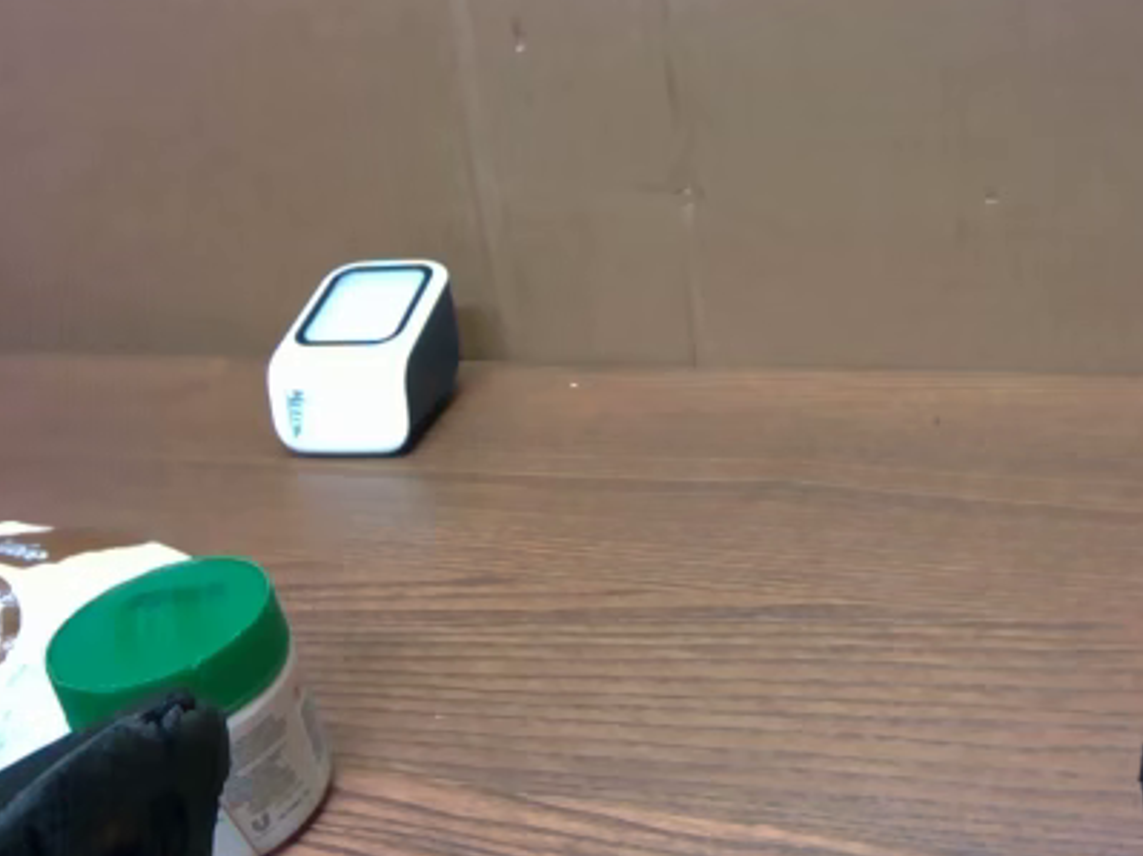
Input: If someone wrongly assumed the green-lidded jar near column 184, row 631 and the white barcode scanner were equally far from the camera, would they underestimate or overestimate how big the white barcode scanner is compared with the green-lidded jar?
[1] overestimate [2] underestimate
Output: 2
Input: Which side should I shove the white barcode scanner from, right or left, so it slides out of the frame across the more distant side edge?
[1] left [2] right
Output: 1
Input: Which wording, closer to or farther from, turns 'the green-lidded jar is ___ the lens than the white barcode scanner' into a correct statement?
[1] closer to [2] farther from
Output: 1
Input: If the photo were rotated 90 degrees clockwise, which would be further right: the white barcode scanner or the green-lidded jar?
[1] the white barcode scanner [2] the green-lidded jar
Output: 1
